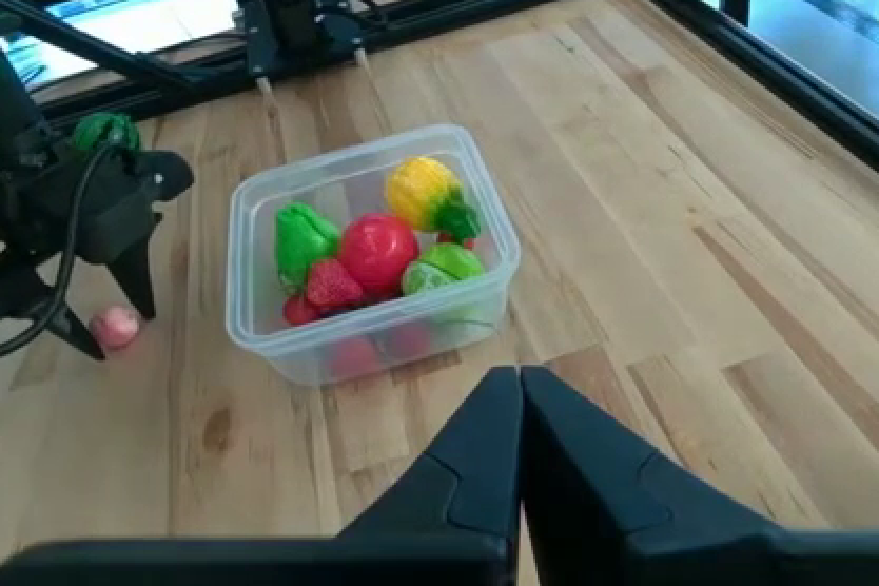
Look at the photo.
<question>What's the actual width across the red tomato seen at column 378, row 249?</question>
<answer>approx. 4.7 centimetres</answer>
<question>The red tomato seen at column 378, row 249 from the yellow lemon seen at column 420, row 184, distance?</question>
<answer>approx. 5.6 centimetres</answer>
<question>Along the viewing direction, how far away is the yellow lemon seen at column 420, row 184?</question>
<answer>approx. 45.4 centimetres</answer>
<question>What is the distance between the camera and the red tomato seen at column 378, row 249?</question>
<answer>approx. 43.1 centimetres</answer>
